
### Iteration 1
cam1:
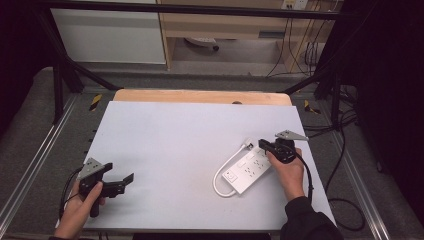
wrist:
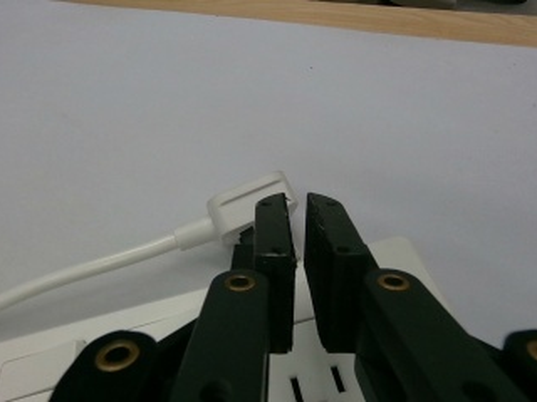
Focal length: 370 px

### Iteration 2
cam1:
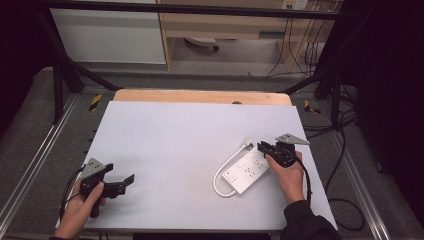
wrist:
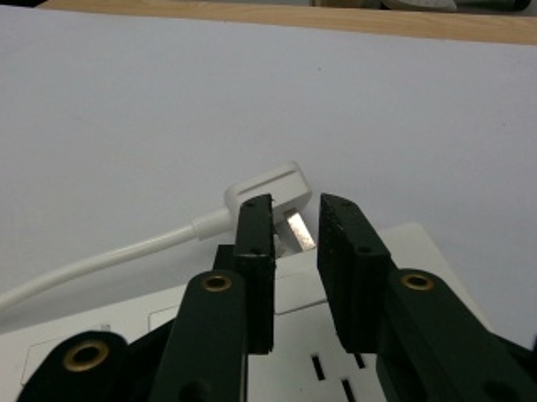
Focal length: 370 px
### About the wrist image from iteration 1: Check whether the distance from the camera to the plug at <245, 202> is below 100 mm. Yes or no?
No

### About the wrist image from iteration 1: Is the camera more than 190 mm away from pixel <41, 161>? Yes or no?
Yes

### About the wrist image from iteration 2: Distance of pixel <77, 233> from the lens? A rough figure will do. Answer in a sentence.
It's 195 mm away.

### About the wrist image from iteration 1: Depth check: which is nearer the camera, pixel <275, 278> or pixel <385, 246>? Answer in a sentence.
Pretty sure it's pixel <275, 278>.

